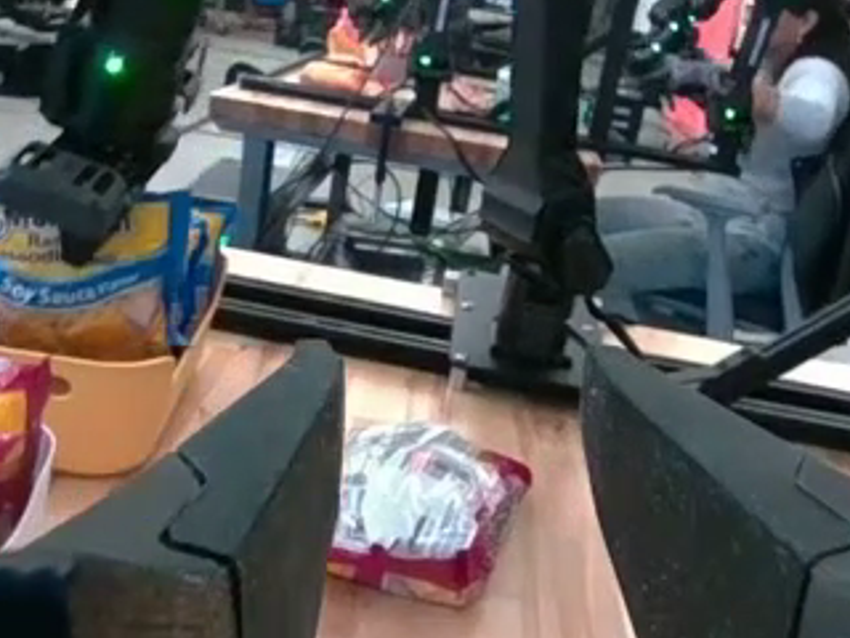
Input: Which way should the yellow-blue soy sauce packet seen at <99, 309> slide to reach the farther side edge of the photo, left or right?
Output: right
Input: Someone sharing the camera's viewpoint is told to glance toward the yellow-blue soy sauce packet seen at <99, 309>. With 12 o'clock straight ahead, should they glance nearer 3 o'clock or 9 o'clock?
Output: 9 o'clock
